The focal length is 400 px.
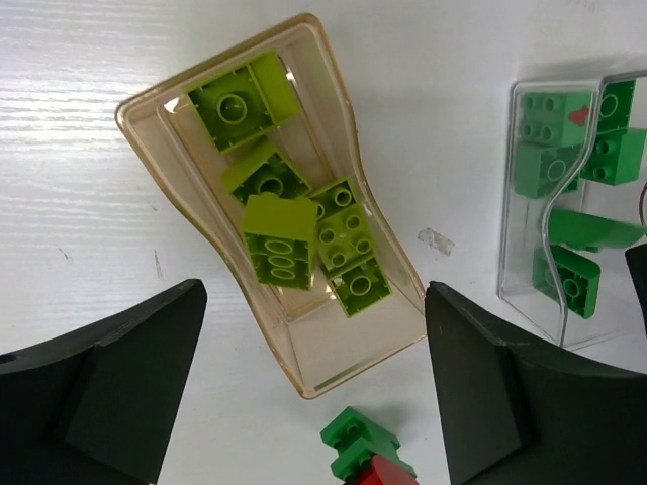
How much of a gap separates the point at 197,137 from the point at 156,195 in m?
0.039

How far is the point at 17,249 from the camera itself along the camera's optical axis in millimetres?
202

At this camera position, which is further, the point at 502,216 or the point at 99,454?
the point at 502,216

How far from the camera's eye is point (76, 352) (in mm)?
81

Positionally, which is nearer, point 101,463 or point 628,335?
point 101,463

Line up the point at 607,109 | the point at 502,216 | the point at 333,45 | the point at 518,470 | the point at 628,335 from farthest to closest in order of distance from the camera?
the point at 628,335, the point at 502,216, the point at 607,109, the point at 333,45, the point at 518,470

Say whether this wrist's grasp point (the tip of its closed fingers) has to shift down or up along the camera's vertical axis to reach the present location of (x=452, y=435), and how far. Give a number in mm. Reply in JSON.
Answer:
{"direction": "down", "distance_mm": 37}

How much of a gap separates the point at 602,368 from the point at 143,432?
0.106 meters

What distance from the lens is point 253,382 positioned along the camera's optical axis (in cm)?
27.2

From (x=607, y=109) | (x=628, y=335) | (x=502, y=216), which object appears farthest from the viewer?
(x=628, y=335)

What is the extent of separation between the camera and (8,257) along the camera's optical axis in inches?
7.97

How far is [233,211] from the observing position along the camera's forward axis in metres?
0.219

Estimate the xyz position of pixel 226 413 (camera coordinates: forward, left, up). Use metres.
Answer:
(0.276, 0.067, -0.117)

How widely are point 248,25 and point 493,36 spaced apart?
0.138 m

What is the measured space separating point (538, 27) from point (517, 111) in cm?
4.7

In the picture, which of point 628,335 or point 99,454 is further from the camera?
point 628,335

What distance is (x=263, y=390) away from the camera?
0.907 ft

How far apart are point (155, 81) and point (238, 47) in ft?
0.247

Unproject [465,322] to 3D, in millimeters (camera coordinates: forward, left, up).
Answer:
(100, -36, -19)

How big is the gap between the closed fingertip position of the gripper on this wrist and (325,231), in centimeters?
6.8

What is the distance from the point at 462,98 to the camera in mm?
233

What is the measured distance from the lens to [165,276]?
0.227 metres

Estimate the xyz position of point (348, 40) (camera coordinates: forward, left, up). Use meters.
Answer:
(0.205, -0.013, 0.107)

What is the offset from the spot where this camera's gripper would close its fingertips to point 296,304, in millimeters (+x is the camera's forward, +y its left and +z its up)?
(108, 11, -21)

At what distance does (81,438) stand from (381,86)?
20.5cm

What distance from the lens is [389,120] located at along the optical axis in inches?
8.95

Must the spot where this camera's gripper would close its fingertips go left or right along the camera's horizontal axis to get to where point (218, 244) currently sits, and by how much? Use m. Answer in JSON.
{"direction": "left", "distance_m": 0.042}
